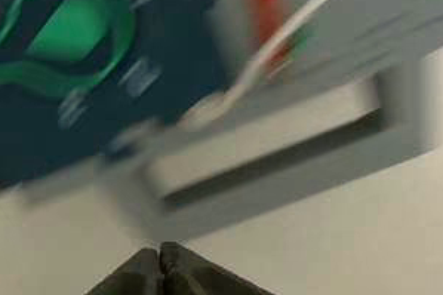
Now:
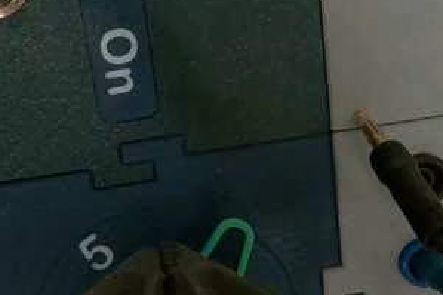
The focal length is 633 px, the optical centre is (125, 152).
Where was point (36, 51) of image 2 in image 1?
out of view
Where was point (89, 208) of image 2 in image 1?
out of view
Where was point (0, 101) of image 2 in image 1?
out of view
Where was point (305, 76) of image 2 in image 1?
out of view
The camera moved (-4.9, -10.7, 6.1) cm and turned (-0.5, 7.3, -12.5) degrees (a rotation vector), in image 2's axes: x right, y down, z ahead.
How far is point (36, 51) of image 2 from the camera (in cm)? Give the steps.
Same point in image 1: out of view, so can't triangulate
Depth ≈ 15.6 cm
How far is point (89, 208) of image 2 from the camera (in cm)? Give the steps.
Same point in image 1: out of view, so can't triangulate
Depth ≈ 16.6 cm
